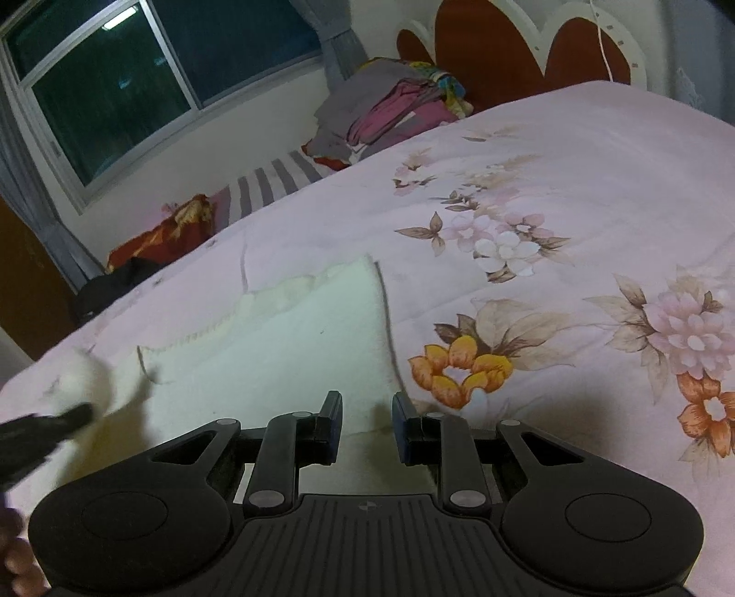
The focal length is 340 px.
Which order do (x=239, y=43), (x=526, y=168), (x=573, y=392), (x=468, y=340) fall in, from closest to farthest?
(x=573, y=392) → (x=468, y=340) → (x=526, y=168) → (x=239, y=43)

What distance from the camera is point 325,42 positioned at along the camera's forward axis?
1.349 metres

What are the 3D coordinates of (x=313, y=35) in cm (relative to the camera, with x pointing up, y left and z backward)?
(155.4, 29.5, -138.1)

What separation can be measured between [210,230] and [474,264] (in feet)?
3.913

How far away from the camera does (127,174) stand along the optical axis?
1423 mm

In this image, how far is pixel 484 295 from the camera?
254mm

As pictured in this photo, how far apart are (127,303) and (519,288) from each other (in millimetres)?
550

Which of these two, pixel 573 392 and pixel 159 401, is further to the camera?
pixel 159 401

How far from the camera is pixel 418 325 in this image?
0.251 m

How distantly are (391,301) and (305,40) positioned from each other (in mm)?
1908

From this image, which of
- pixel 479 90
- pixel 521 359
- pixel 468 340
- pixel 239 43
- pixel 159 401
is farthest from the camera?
pixel 239 43

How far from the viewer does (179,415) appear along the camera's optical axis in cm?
25.7

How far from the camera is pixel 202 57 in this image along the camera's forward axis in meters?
1.254

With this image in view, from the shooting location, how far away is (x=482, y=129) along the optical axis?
0.462 meters

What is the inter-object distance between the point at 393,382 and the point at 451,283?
3.99 inches

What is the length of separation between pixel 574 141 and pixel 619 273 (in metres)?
0.274

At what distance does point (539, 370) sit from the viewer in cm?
19.4

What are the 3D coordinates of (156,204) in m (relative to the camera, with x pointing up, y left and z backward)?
(0.643, 1.190, -1.579)

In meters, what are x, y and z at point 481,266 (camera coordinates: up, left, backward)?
(0.044, -0.096, -0.275)

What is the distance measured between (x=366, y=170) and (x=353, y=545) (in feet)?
1.600

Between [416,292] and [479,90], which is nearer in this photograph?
[416,292]

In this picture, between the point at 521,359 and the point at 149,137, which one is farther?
the point at 149,137

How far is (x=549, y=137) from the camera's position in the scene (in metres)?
0.390
